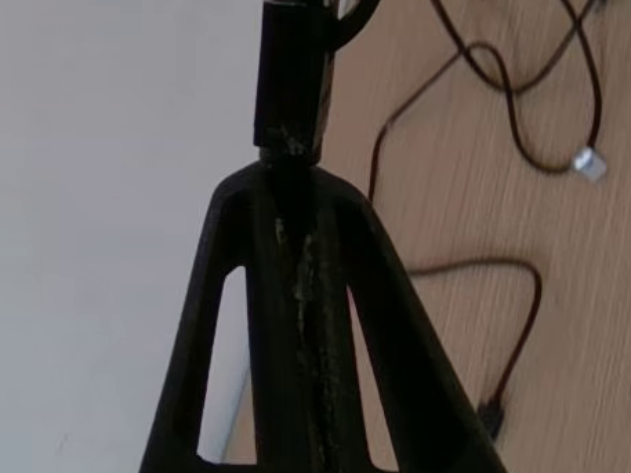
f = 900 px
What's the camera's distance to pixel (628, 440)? Looks like 0.417 m.
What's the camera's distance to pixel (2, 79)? Looks like 0.490 m.
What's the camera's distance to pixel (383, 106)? Looks like 0.607 m.
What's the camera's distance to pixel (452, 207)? Looks like 0.535 m.
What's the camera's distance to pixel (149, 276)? Looks like 0.555 m.
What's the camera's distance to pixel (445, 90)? Looks like 0.572 m.
